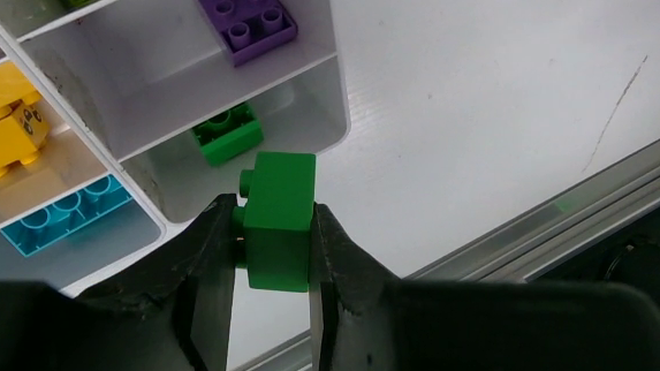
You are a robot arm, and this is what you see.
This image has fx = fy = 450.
If a robot misplaced the yellow lego at (10, 139) onto the green lego at (274, 217)'s location, which direction in the image fixes it, left or right?
1: right
2: left
-> 2
If I tell someone standing where the camera is to look left of the green lego at (274, 217) to find the yellow lego at (10, 139), is that correct advice?
1: yes
2: no
-> 1
If the photo were flipped upside down, which of the purple lego at (239, 1) or the green lego at (274, 217) would end up nearer the top edge?
1: the purple lego
2: the green lego
-> 2
